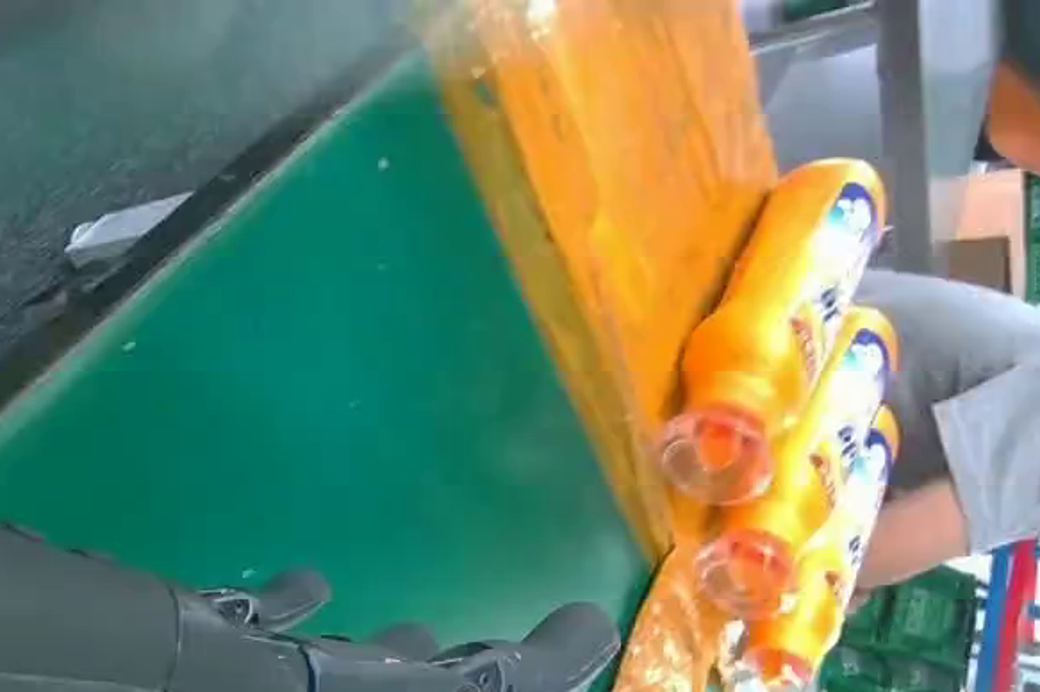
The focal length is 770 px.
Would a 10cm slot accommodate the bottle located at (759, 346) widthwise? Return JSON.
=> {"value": true}
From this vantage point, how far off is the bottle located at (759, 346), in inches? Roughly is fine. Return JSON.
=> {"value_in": 18}
